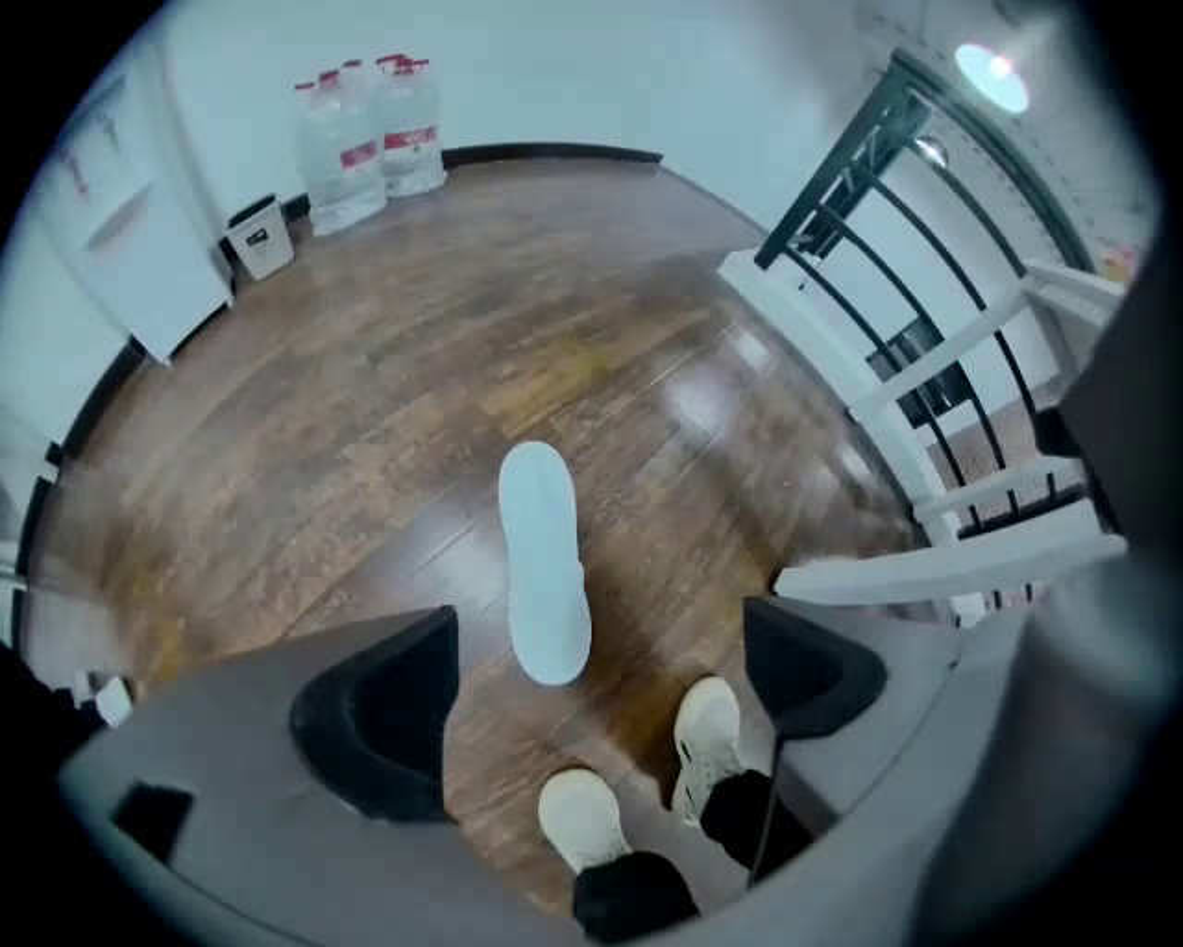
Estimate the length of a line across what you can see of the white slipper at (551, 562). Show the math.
Real size ≈ 10.4 cm
Endpoints: (508, 566), (578, 560)
Size in pixels = √((578 − 508)² + (566 − 560)²) = 70 px
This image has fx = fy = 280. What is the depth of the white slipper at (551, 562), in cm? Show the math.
Depth = focal length × real size / size in pixels = 280 × 10.4 / 70 = 41.6 cm
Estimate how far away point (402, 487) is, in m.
0.390
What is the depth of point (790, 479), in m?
0.632
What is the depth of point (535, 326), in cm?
56.1
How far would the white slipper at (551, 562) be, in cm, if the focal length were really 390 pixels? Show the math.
Depth = focal length × real size / size in pixels = 390 × 10.4 / 70 = 57.9 cm
